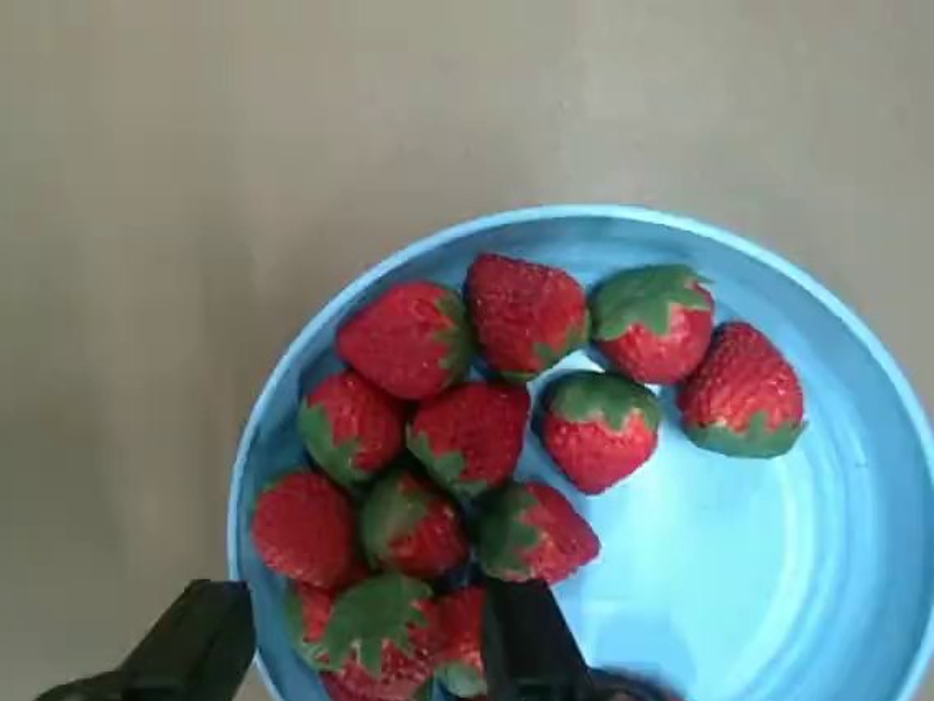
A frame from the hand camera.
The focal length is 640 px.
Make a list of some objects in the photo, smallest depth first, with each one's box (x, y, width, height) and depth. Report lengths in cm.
- red strawberry: [590, 265, 124, 118], 15.5 cm
- red strawberry: [319, 574, 120, 127], 15.6 cm
- red strawberry: [677, 321, 129, 136], 15.8 cm
- red strawberry: [543, 372, 116, 122], 16.2 cm
- red strawberry: [465, 253, 122, 129], 16.2 cm
- red strawberry: [335, 281, 139, 119], 16.5 cm
- red strawberry: [406, 382, 123, 113], 16.9 cm
- red strawberry: [479, 482, 121, 102], 16.9 cm
- red strawberry: [298, 370, 107, 115], 17.1 cm
- red strawberry: [360, 469, 109, 110], 17.4 cm
- red strawberry: [252, 471, 110, 118], 17.6 cm
- red strawberry: [436, 586, 51, 112], 17.6 cm
- red strawberry: [284, 583, 51, 85], 18.4 cm

